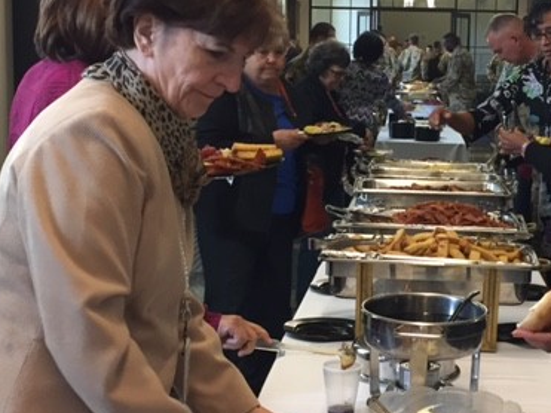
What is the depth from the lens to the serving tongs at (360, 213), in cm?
314.3
